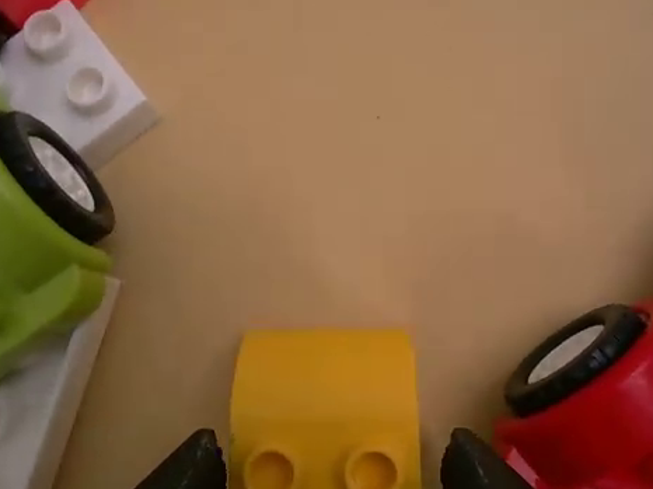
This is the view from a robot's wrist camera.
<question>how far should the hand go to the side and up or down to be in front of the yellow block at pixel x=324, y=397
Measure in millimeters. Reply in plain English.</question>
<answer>The move is 1 mm to the left and 13 mm up.</answer>
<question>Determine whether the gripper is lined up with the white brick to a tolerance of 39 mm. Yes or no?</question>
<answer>no</answer>
